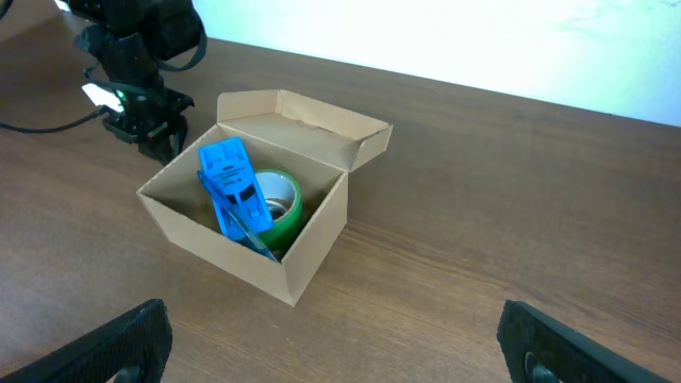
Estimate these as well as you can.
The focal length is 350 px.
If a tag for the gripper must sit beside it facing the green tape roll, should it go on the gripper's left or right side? left
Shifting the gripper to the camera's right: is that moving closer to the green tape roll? no
